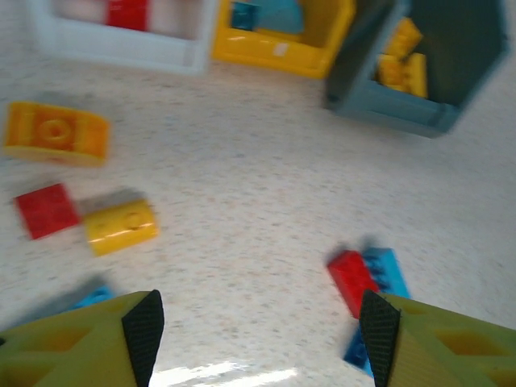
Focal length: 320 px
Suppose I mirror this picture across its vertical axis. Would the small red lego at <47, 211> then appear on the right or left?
right
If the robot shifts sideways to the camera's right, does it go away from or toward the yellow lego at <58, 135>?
away from
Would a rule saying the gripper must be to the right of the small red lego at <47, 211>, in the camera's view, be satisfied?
yes
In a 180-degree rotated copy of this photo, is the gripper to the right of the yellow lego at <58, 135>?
no
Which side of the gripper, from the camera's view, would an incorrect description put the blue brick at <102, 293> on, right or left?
right
